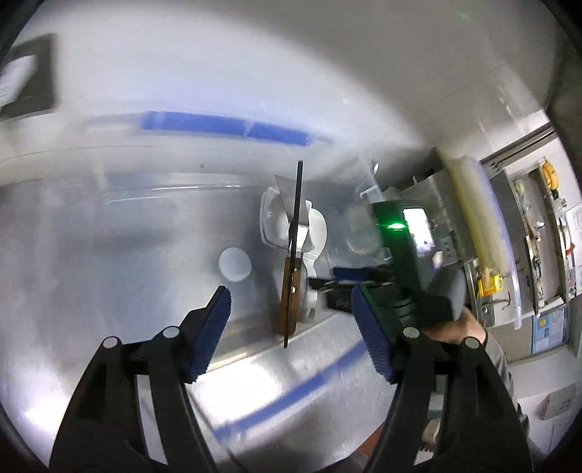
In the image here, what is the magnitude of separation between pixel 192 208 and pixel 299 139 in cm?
19.6

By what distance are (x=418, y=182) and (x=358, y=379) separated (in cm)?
52.4

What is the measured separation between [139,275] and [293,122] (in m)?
0.294

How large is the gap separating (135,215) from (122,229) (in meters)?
0.027

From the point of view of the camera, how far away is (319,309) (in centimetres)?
36.6

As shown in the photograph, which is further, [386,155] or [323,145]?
[386,155]

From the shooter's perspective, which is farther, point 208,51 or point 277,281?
point 277,281

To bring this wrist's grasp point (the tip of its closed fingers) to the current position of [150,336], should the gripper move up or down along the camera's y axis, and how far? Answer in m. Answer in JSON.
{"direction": "down", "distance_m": 0.082}

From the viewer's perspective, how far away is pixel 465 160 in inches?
16.17

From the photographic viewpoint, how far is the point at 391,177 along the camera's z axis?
60.5 centimetres

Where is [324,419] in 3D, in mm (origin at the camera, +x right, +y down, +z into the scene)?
(56, 315, 283)

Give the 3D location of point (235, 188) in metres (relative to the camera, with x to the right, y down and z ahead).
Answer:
(-0.090, -0.075, 0.350)

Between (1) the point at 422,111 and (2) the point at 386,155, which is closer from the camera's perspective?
(1) the point at 422,111

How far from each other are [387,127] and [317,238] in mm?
254

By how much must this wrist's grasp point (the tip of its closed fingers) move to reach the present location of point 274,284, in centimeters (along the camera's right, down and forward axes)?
(-2.5, 3.9, 20.0)

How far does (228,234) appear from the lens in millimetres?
314

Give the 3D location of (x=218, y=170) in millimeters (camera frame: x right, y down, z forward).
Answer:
(-121, -108, 346)

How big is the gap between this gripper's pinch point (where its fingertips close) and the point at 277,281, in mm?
209

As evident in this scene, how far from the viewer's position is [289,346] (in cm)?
30.5

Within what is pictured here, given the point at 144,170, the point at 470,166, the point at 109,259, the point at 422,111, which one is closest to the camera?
the point at 109,259

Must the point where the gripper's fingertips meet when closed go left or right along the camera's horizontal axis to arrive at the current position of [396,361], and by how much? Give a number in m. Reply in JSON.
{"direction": "right", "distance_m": 0.040}

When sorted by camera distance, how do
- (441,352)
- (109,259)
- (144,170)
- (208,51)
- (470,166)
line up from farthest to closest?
(470,166) → (144,170) → (109,259) → (208,51) → (441,352)

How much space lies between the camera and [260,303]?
30.5cm

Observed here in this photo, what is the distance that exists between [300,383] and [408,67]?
1.638ft

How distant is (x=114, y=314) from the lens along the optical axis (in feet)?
0.603

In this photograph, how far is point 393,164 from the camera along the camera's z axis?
0.533 metres

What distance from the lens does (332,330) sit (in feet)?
1.198
